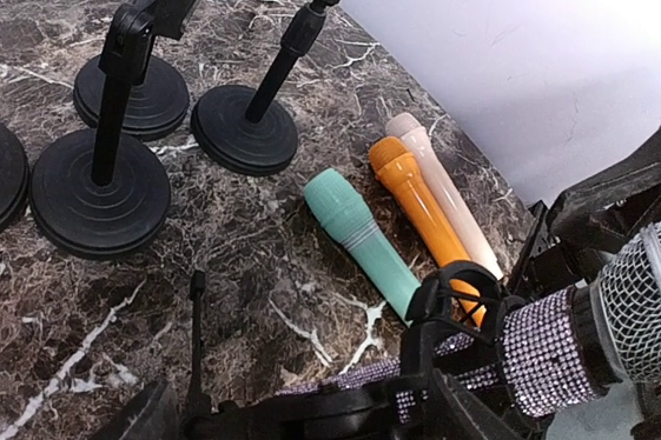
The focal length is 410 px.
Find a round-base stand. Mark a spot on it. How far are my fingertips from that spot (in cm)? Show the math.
Where the fingertips would meet: at (301, 401), depth ≈ 9.2 cm
Round-base stand: at (252, 150), depth ≈ 36.3 cm
Forward = object depth - fingertip depth = 36.3 - 9.2 = 27.1 cm
Right of the fingertips ≈ -3.8 cm
Down from the fingertips ≈ -8.8 cm
Straight-line distance = √(forward² + right² + down²) = √(27.1² + (-3.8)² + (-8.8)²) = 28.7 cm
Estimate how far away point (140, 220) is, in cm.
27.4
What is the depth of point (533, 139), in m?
0.624
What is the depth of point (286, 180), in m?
0.388
